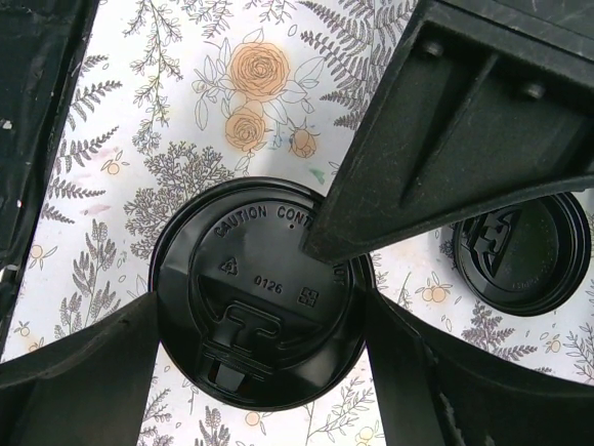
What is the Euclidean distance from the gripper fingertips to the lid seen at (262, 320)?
9 mm.

